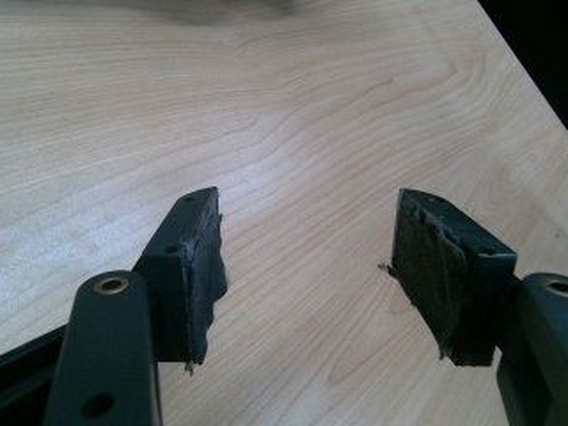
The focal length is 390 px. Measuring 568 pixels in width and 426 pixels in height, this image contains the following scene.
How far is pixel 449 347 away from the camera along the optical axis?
80 mm

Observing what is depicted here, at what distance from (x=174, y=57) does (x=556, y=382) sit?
20.3cm

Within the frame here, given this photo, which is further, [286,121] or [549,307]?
[286,121]

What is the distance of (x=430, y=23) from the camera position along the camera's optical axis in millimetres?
414

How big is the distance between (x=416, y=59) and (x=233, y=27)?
0.20m

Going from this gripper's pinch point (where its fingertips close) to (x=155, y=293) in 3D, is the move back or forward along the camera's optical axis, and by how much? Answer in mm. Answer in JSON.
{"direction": "back", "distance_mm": 38}

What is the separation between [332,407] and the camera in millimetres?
171

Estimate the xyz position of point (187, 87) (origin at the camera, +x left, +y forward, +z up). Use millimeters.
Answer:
(50, 196, 64)

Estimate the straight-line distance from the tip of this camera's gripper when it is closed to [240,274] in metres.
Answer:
0.07

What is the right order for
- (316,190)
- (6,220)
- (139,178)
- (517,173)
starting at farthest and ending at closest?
1. (517,173)
2. (316,190)
3. (139,178)
4. (6,220)

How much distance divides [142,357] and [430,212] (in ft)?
0.22

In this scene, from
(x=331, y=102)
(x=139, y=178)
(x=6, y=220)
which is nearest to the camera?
(x=6, y=220)

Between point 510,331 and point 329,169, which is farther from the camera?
point 329,169

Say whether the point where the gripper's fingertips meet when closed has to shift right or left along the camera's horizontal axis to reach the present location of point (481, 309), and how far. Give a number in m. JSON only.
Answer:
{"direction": "right", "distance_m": 0.032}

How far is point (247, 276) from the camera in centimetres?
17.3

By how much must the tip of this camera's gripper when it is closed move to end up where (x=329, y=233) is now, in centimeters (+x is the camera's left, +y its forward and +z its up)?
(-1.9, 10.0, -0.9)

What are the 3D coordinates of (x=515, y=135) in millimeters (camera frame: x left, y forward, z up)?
(-248, 421, 83)

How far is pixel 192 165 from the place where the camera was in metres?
0.18

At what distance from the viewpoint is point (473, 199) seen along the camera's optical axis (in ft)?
1.03

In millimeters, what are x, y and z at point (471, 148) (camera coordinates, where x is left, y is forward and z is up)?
(-167, 349, 58)

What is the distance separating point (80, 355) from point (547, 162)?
0.51 m

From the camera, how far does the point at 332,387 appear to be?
0.575ft

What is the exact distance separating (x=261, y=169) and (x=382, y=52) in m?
0.19

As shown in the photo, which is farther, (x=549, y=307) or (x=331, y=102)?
(x=331, y=102)

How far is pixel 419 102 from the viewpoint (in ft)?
1.08

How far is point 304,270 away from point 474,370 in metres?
0.13

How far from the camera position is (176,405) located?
136 millimetres
